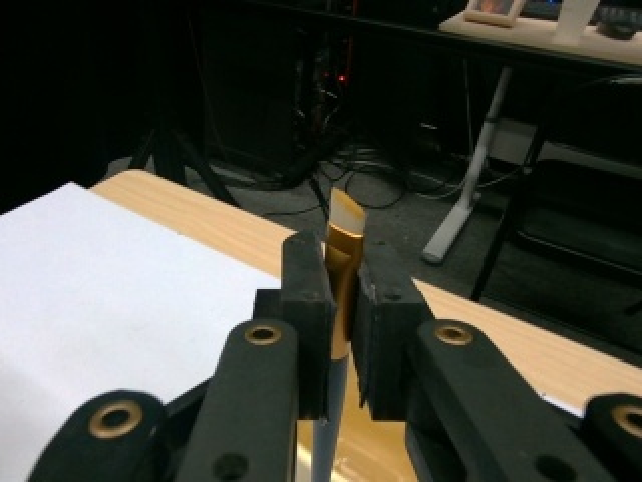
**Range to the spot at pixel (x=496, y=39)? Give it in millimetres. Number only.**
992

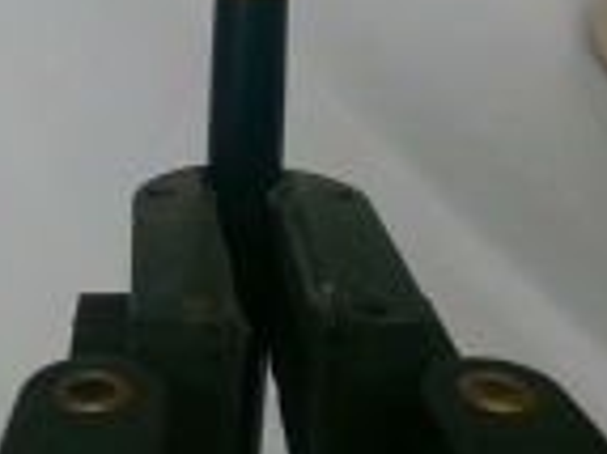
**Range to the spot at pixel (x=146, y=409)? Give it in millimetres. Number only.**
65

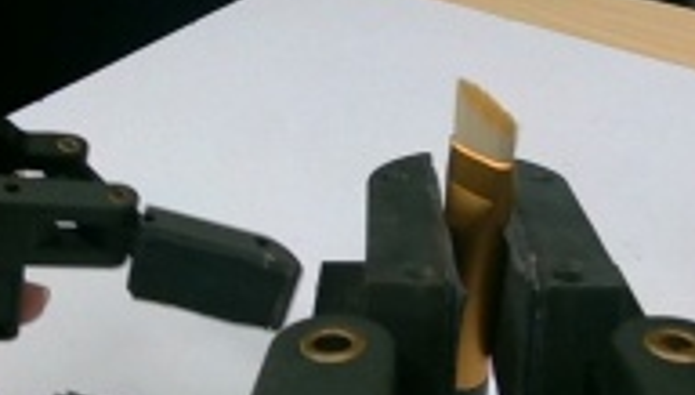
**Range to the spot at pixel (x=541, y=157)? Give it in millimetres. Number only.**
393

